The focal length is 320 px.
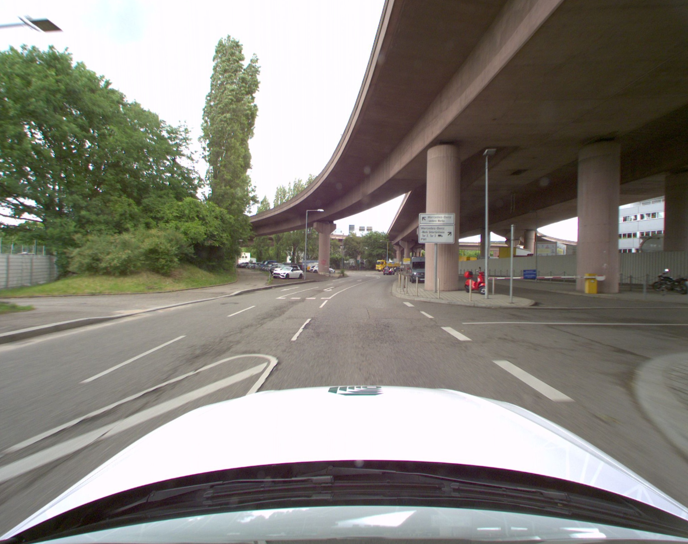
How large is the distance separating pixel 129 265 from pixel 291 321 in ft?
48.3

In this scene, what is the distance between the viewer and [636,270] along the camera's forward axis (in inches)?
1014

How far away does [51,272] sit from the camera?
22473mm

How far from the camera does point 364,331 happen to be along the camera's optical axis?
7781mm

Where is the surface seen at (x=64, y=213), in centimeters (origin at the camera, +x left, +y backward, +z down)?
(2372, -2790, -491)

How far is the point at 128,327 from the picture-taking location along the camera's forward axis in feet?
29.2

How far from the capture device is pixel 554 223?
56.9 meters

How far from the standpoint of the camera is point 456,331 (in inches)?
304

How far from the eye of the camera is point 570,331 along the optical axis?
7887 mm

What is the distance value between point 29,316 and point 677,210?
123 ft

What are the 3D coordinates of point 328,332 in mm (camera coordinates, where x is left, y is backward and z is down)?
(364, -7693, 1408)

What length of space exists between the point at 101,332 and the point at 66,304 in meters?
7.22

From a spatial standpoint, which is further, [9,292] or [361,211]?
[361,211]

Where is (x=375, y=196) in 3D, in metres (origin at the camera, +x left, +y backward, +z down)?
(-3.51, -35.77, -8.31)

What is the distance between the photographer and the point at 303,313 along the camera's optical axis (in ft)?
37.0

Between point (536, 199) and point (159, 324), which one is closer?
point (159, 324)

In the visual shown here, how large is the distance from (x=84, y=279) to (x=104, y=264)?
1.31 meters

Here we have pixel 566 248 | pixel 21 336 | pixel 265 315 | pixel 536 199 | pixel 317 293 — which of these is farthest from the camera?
pixel 536 199

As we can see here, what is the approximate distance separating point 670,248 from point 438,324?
27.7m

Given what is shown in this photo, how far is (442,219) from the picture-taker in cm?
1762

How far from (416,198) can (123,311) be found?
150 feet

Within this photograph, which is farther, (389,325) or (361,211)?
(361,211)

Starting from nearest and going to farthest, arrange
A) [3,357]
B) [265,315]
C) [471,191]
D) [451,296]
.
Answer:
1. [3,357]
2. [265,315]
3. [451,296]
4. [471,191]
